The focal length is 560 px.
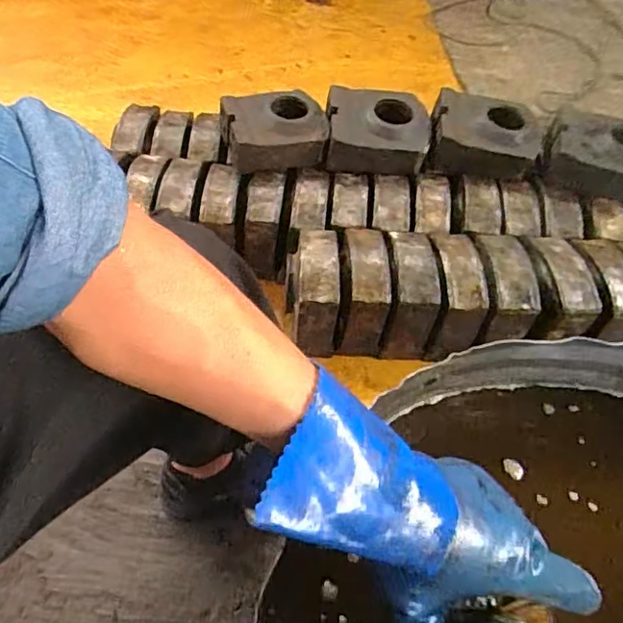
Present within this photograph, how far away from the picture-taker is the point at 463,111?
3.512 ft

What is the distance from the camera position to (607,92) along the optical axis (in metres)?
1.643

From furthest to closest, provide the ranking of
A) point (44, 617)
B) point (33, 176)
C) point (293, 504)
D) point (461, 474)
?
point (44, 617) > point (461, 474) > point (293, 504) > point (33, 176)

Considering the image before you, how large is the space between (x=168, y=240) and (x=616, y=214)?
0.957m

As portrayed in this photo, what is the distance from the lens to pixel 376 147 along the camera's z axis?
102.6 cm

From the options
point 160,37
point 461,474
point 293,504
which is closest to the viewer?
point 293,504

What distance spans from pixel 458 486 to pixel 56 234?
0.973 ft

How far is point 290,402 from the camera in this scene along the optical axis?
0.337m

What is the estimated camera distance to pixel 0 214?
0.249m

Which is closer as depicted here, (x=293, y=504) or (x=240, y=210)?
(x=293, y=504)

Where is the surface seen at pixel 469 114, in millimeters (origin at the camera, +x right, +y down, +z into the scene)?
(292, -371, 1062)

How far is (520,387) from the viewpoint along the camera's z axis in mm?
617

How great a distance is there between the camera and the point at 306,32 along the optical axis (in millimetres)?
1842

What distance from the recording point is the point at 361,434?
1.154ft

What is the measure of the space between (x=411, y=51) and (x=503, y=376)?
1.387 metres

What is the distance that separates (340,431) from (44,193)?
21.0 cm

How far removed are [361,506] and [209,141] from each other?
2.983 feet

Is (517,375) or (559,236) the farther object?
(559,236)

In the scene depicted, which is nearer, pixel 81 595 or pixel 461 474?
pixel 461 474

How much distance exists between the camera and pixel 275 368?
341mm

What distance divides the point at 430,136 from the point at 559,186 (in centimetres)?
24.8

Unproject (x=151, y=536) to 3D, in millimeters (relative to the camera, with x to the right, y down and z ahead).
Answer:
(-228, 315, 794)

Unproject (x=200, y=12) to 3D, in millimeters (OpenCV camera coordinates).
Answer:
(-360, -972, 1719)
